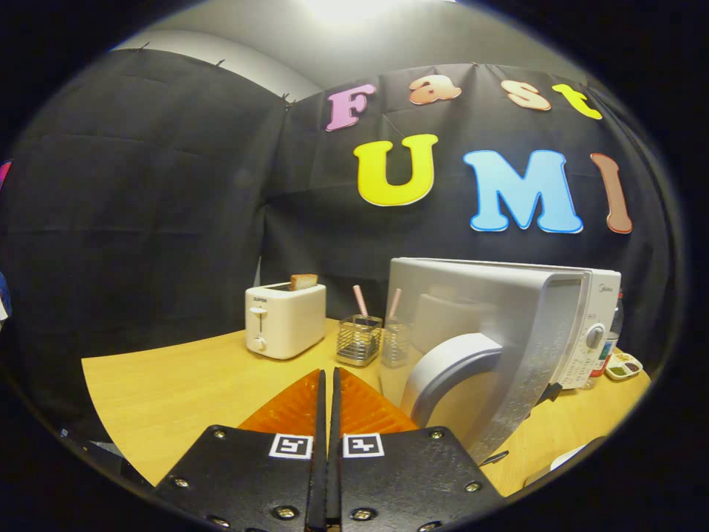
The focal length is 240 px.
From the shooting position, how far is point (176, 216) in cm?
67.8

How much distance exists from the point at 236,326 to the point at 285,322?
60.0 centimetres

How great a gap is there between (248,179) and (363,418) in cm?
106.8

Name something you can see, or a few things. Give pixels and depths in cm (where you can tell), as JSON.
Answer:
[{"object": "wire cup", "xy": [360, 340]}, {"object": "microwave", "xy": [582, 325]}, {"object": "wooden table", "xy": [164, 399], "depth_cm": 22.0}, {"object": "toaster", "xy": [286, 318], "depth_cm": 44.7}]

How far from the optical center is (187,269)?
731 mm

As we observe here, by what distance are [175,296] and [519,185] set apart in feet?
3.890

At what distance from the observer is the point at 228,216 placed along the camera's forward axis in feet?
2.799

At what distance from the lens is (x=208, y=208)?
78.1 cm

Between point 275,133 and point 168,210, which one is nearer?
point 168,210

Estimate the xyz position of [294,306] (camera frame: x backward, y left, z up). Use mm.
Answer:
(-468, 120, -92)

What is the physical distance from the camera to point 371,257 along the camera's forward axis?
2.591 feet

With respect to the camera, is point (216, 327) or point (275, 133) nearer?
point (216, 327)

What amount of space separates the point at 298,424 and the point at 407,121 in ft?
3.225

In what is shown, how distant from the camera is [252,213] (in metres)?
0.940

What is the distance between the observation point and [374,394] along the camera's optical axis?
0.108 m

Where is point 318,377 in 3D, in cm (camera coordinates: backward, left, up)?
(-13.1, 2.1, -7.7)

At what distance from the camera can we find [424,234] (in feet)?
2.290

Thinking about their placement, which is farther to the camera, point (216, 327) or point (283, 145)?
point (283, 145)
